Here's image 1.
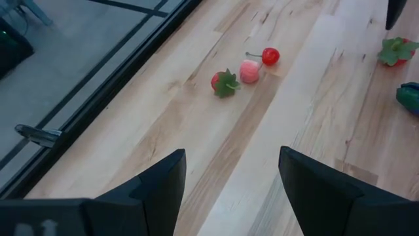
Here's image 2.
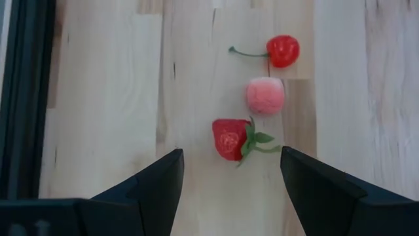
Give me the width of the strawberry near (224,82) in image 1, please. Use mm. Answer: approx. 34 millimeters
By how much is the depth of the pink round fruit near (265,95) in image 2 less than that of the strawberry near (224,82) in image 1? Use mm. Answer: 125 millimeters
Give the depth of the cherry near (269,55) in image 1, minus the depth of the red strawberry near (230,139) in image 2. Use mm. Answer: 151 millimeters
